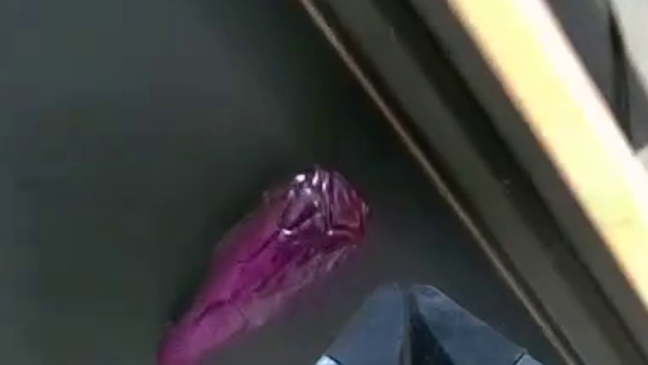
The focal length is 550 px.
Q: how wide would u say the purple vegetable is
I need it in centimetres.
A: Roughly 2.2 cm.
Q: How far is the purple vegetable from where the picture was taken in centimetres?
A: Roughly 12.6 cm.
